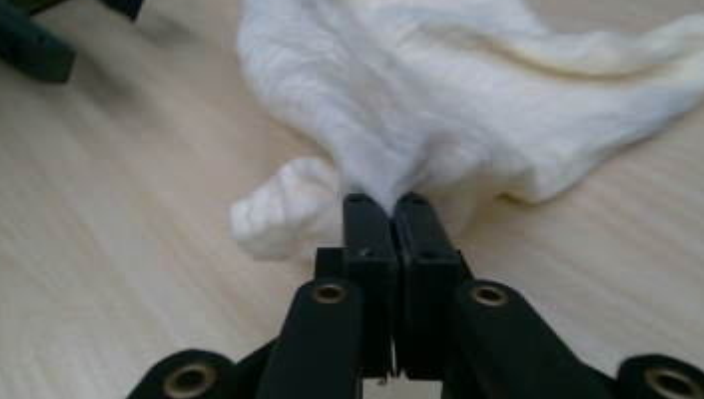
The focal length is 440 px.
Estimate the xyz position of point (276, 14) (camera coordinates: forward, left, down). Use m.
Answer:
(0.184, 0.033, -0.079)

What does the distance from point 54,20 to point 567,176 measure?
13.24 inches

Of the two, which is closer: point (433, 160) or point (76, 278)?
point (433, 160)

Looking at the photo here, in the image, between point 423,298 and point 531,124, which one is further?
point 531,124

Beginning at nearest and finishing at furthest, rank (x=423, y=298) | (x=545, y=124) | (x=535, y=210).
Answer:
1. (x=423, y=298)
2. (x=535, y=210)
3. (x=545, y=124)

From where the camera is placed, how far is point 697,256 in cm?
15.7

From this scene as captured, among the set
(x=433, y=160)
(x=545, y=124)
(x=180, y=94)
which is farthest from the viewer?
(x=180, y=94)

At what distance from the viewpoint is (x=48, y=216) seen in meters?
0.193

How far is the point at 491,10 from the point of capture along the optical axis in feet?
0.785

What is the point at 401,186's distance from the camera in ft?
0.363

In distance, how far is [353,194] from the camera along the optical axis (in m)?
0.104

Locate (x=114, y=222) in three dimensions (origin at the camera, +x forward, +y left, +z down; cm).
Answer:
(18.8, 10.5, 1.0)

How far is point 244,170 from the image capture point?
7.79 inches

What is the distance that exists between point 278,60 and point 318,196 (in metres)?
0.065

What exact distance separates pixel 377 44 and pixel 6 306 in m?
0.206

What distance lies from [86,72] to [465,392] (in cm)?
27.7

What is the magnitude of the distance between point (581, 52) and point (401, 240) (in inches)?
7.07

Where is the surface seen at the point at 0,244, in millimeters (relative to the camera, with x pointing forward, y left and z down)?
(187, 156, 20)

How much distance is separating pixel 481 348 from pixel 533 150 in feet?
0.480

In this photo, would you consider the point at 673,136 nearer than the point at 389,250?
No

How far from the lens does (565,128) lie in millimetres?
192

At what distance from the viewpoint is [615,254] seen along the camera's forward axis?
0.526ft

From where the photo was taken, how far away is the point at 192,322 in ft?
0.522
